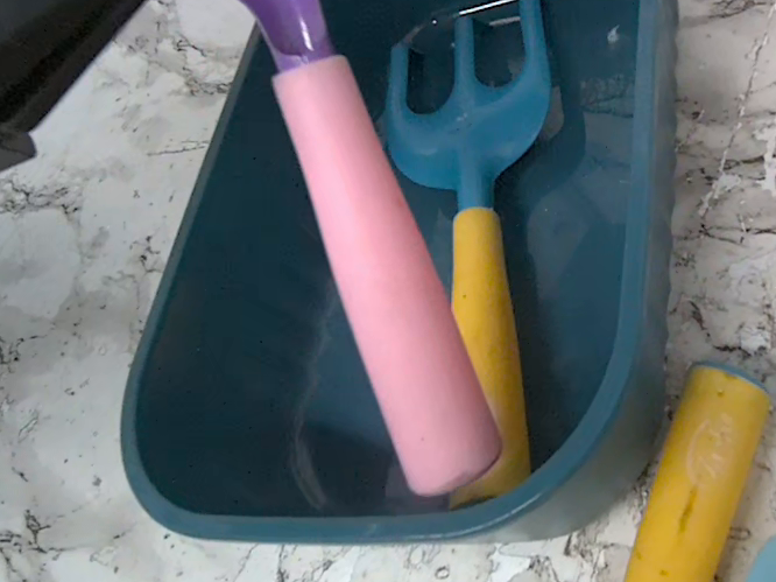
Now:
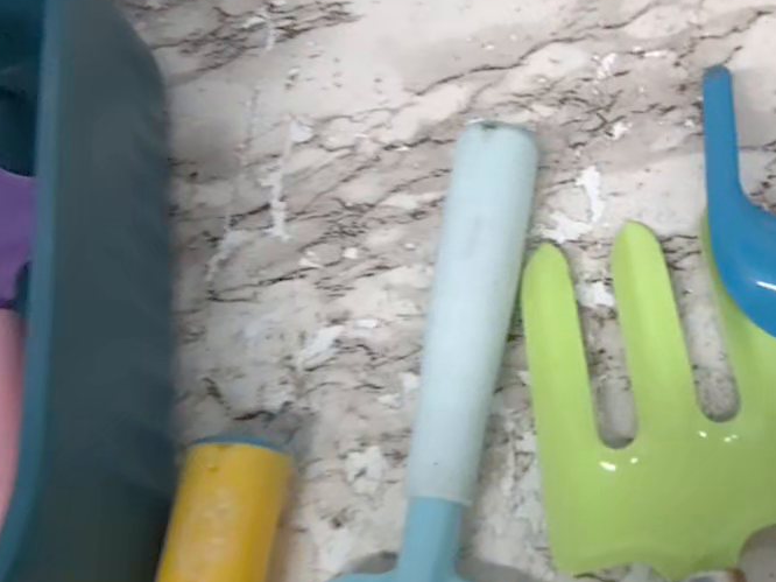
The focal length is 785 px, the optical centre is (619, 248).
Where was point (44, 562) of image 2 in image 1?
[614, 436]
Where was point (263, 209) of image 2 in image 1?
[757, 161]
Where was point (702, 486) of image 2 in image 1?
out of view
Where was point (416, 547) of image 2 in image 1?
out of view
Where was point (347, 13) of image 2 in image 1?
out of view
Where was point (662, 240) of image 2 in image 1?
out of view
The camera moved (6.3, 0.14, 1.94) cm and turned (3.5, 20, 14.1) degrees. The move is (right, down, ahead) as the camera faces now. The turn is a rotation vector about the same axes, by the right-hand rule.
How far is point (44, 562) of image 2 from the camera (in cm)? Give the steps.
In image 1: (614, 436)
Lens distortion: small, but non-square pixels can throw off triangulation
Depth ≈ 15.8 cm
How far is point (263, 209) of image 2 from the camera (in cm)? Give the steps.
In image 1: (757, 161)
Lens distortion: small
Corrected for the turn = (757, 161) rotated by (-3.5, -20, -14.1) degrees = (463, 212)
Parallax in x = 463 − 263 = 200 px
Pixels from centre = 463 − 619 = -156 px
Depth = (focal length × move right − pixels from centre × move ahead) ÷ parallax = (785 × 6.3 − (-156) × 1.94) ÷ 200 = (4945.5 − (-302.64)) ÷ 200 = 5248.14 ÷ 200 = 26.2 cm
